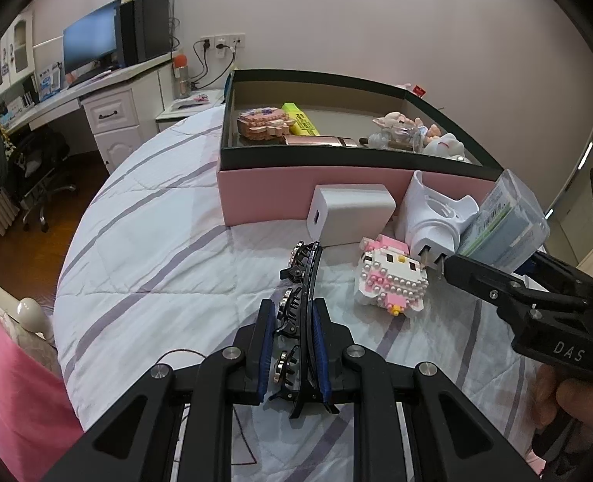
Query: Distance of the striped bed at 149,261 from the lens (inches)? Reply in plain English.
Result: The estimated depth of the striped bed at 149,261 from the camera is 5.1 in.
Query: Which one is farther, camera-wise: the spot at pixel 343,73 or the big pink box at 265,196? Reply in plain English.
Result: For the spot at pixel 343,73 versus the big pink box at 265,196, the deeper object is the spot at pixel 343,73.
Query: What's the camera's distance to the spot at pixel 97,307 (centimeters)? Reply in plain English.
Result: Looking through the camera, the spot at pixel 97,307 is about 10.2 cm away.
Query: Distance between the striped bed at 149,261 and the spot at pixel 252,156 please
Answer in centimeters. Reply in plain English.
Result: The direct distance between the striped bed at 149,261 and the spot at pixel 252,156 works out to 9.1 cm.
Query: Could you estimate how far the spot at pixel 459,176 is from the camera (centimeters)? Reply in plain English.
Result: The spot at pixel 459,176 has a depth from the camera of 16.1 cm.
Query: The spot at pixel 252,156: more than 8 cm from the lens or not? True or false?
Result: True
